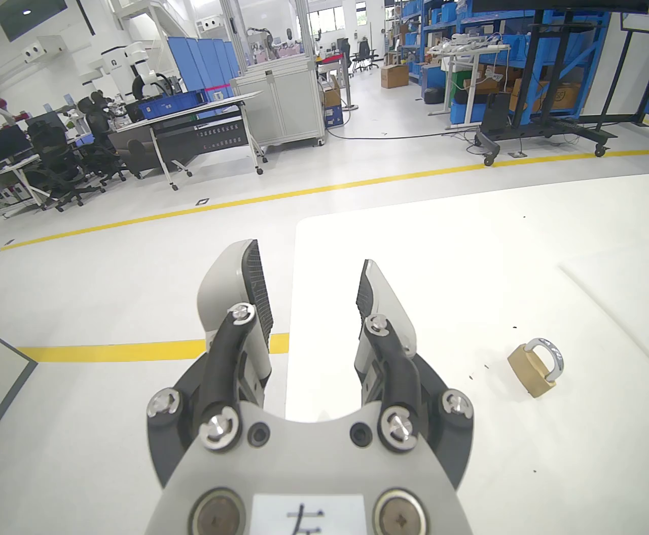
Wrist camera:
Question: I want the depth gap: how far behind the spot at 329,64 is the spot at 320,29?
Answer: about 4.3 feet

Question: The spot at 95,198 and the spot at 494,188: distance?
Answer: about 15.0 feet

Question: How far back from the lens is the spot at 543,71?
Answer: about 6.7 feet

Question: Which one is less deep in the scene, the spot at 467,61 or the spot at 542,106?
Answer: the spot at 542,106

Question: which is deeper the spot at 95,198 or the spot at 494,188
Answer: the spot at 95,198

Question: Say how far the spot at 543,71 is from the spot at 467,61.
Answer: about 2.9 feet

